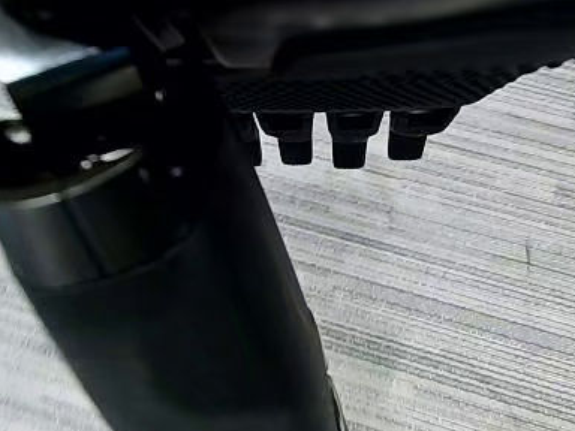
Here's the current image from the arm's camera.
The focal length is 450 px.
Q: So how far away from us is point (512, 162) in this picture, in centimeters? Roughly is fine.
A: 62 cm
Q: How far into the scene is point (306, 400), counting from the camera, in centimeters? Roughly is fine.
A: 8 cm
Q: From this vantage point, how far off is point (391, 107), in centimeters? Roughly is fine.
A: 8 cm
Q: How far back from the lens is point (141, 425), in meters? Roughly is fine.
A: 0.07 m
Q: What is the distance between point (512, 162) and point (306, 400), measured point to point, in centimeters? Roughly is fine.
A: 64 cm
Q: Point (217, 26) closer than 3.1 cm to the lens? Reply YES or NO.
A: NO
